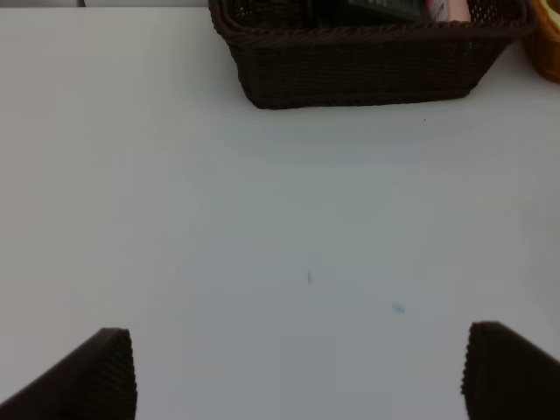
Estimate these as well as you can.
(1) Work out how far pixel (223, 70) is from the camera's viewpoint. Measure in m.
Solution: About 0.564 m.
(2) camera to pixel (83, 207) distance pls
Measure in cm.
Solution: About 45.1 cm.
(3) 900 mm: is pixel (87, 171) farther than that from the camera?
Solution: No.
